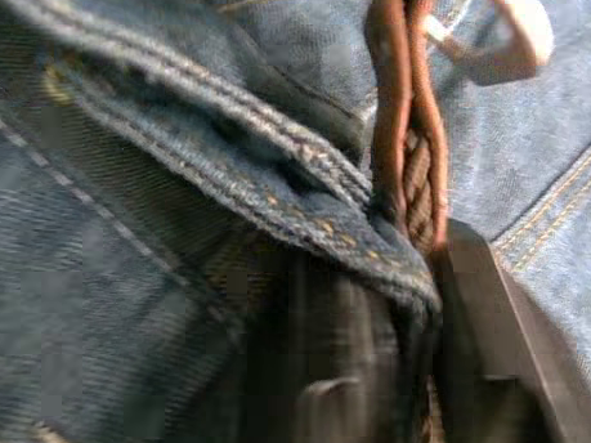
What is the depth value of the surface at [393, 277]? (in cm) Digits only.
6

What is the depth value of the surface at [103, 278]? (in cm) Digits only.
8

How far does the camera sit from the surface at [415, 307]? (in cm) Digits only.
6

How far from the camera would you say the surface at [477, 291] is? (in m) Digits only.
0.06

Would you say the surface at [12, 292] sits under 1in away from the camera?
No

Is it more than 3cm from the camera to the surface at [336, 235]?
Yes

